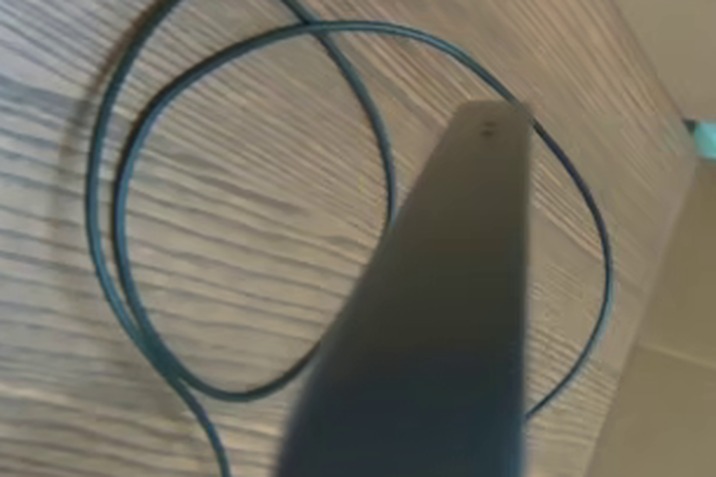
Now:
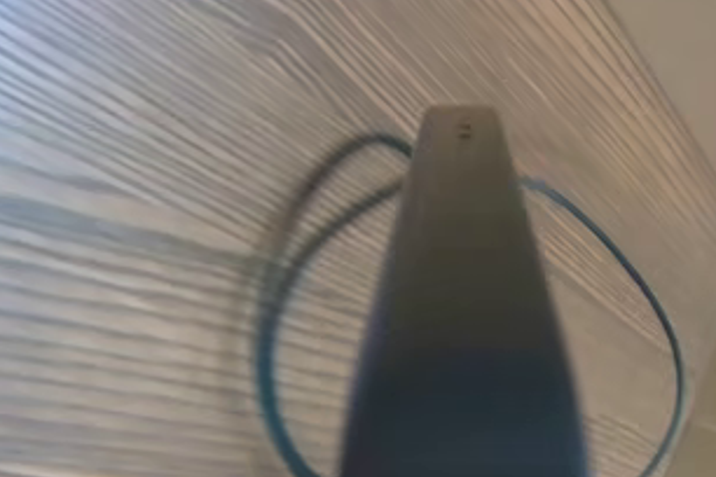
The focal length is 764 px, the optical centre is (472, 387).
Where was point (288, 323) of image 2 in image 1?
[138, 190]
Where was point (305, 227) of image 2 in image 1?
[149, 71]
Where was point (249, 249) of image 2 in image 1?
[74, 90]
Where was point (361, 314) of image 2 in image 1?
[235, 189]
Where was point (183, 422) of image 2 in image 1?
[9, 302]
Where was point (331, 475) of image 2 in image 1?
[213, 379]
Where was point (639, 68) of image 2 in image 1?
out of view
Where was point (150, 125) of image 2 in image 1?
out of view
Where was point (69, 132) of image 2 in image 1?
out of view
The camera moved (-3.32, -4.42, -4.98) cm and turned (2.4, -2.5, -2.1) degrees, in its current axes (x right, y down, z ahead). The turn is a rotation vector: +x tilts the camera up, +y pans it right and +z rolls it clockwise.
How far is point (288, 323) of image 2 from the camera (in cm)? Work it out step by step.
Same point in image 1: (138, 190)
Lens distortion: small
With the camera's turn undone = (138, 190) rotated by (-2.4, 2.5, 2.1) degrees = (187, 216)
Parallax in y = 216 - 323 = -107 px
Pixels from centre = 216 - 387 = -171 px
Depth = (focal length · move down - pixels from centre · move ahead) / parallax = (764 · (-4.42) - (-171) · (-4.98)) / (-107) = (-3376.88 - 851.58) / (-107) = -4228.46 / (-107) = 39.5 cm
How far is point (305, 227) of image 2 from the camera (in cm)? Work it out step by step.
Same point in image 1: (149, 71)
Lens distortion: small
With the camera's turn undone = (149, 71) rotated by (-2.4, 2.5, 2.1) degrees = (203, 102)
Parallax in y = 102 - 227 = -125 px
Pixels from centre = 102 - 387 = -285 px
Depth = (focal length · move down - pixels from centre · move ahead) / parallax = (764 · (-4.42) - (-285) · (-4.98)) / (-125) = (-3376.88 - 1419.3) / (-125) = -4796.18 / (-125) = 38.4 cm
